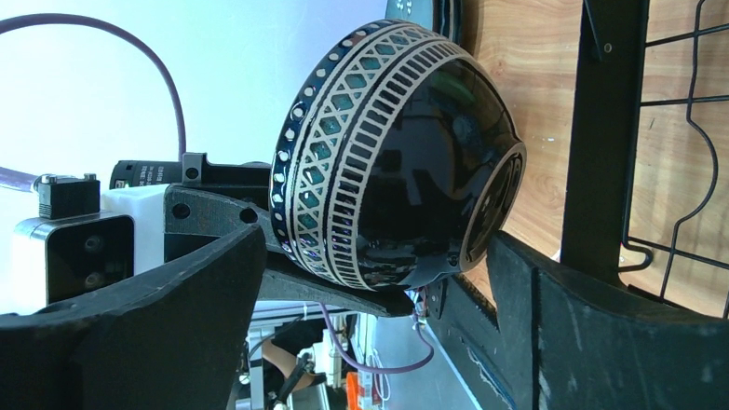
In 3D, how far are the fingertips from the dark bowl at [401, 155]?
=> approx 4.2 centimeters
